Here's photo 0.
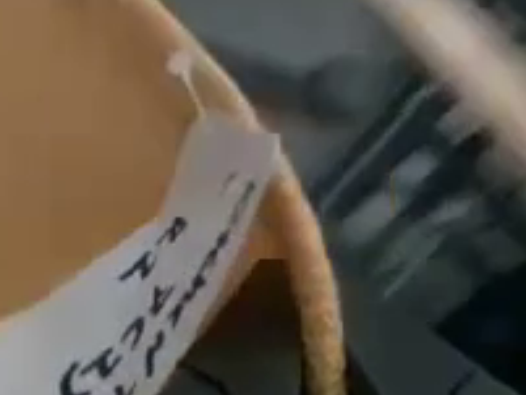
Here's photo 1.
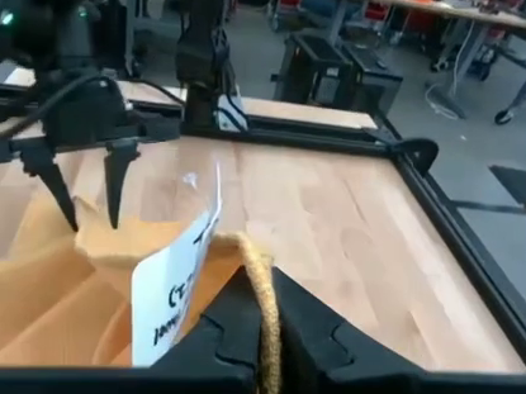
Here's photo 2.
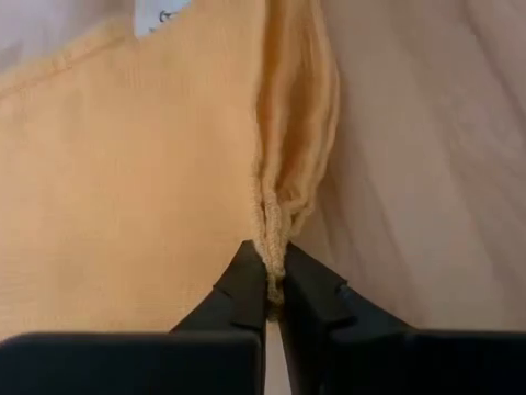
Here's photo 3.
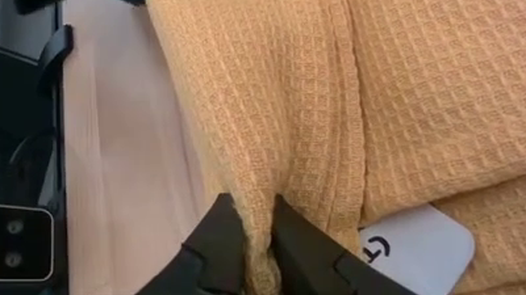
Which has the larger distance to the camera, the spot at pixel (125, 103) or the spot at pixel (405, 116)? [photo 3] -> the spot at pixel (125, 103)
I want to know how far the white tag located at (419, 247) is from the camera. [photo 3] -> 0.11m
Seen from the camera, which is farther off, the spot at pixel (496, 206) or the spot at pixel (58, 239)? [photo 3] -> the spot at pixel (58, 239)
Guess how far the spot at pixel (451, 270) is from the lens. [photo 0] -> 2.84m
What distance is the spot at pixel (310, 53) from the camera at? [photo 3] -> 0.12m
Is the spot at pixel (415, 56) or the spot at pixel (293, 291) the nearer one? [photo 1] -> the spot at pixel (293, 291)
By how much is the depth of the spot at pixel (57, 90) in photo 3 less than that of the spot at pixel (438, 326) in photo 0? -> 2.40m
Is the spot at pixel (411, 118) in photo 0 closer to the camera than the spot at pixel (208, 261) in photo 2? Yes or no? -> no
